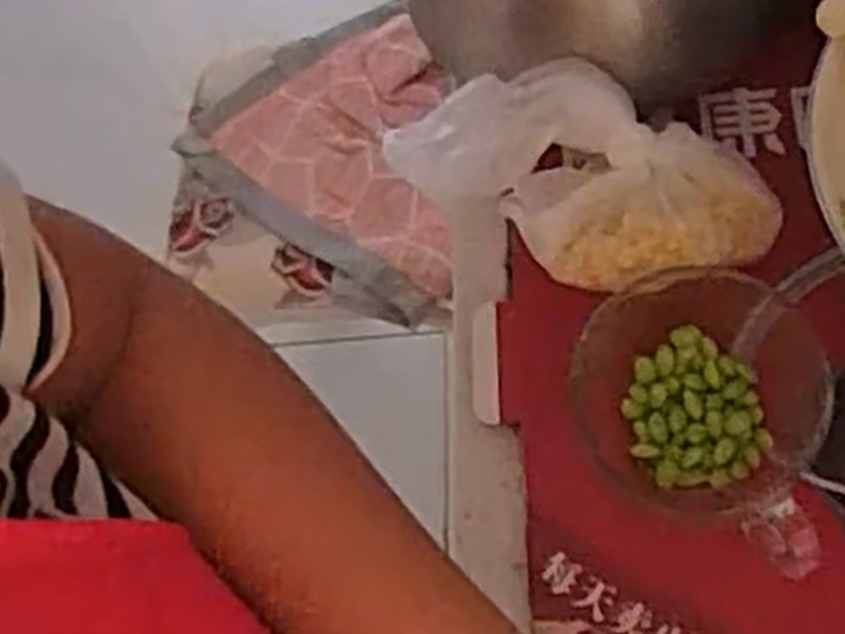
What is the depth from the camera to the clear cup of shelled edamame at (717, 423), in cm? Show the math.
Edge pixels: (782, 287), (784, 576)
Actual span across the line of sight ≈ 12.6 cm
Span in pixels = √((784 - 782)² + (576 - 287)²) = 289 px
Focal length ≈ 1160 px
Depth = focal length × actual span / span in pixels = 1160 × 12.6 / 289 = 50.6 cm
